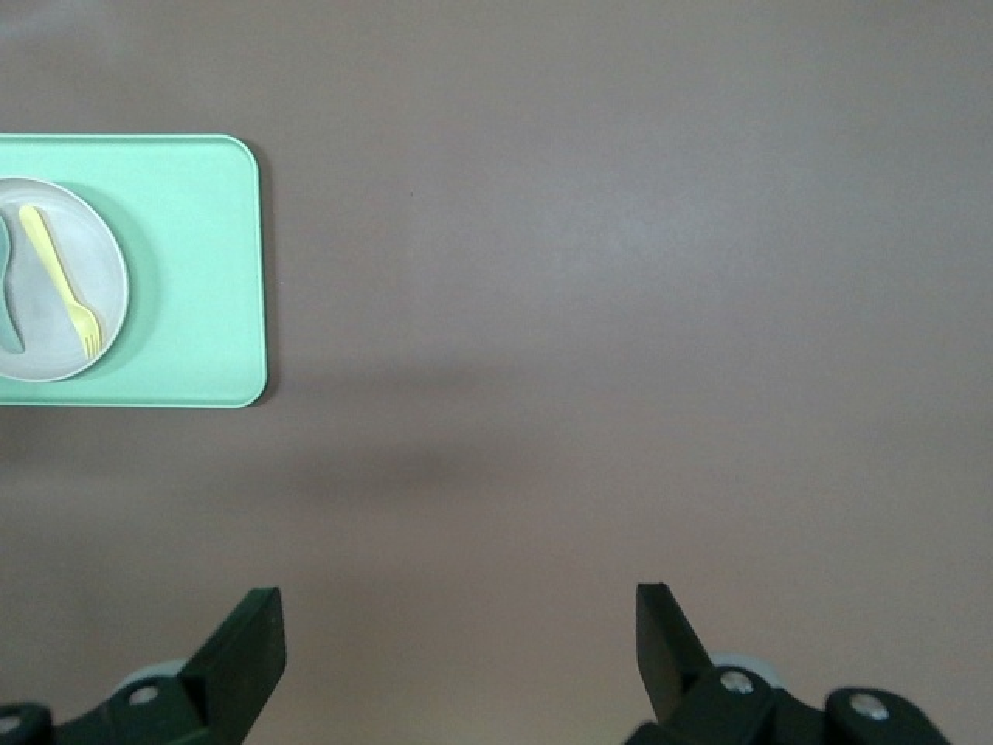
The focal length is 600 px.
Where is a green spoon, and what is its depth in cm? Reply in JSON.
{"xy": [11, 342], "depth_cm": 60.5}
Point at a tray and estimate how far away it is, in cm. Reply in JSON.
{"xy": [174, 194], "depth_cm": 58.5}
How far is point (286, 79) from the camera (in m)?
0.57
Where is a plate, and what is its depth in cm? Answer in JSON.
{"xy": [87, 247], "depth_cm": 59.3}
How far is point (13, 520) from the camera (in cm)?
64.2
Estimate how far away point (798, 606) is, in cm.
62.5
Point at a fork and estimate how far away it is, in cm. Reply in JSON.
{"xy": [84, 322], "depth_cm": 59.9}
